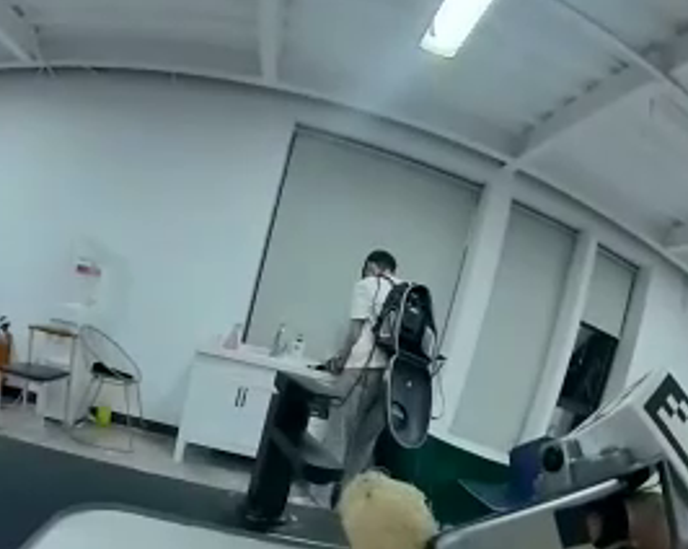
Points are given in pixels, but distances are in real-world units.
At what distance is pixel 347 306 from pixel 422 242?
0.81 metres

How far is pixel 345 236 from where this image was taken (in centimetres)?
318.6

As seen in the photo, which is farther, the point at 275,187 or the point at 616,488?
the point at 275,187

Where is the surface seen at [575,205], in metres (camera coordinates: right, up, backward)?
(2.014, 0.694, -3.451)

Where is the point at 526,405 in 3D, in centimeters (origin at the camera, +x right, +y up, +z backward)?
(162.1, -103.4, -320.2)

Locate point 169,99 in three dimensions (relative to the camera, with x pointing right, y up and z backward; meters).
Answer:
(-1.292, 1.451, -2.999)

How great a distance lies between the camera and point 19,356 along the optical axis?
2402 millimetres

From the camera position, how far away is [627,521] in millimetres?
154

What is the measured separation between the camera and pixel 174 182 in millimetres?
2898

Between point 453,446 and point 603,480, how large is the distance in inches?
92.58

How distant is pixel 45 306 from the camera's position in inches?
98.89

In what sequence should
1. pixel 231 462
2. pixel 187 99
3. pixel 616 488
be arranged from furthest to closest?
1. pixel 187 99
2. pixel 231 462
3. pixel 616 488

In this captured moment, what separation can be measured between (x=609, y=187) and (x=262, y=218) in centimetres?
270.8

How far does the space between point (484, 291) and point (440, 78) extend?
1573 mm

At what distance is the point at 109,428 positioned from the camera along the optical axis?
2365mm

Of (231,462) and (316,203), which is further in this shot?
(316,203)

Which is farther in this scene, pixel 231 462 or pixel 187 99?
pixel 187 99

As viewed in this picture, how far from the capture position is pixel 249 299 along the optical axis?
9.436 feet

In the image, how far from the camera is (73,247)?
103.87 inches

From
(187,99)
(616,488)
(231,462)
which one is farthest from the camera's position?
(187,99)

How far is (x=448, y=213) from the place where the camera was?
11.106ft

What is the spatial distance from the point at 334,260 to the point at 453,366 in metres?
1.24

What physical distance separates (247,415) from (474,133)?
9.082 ft
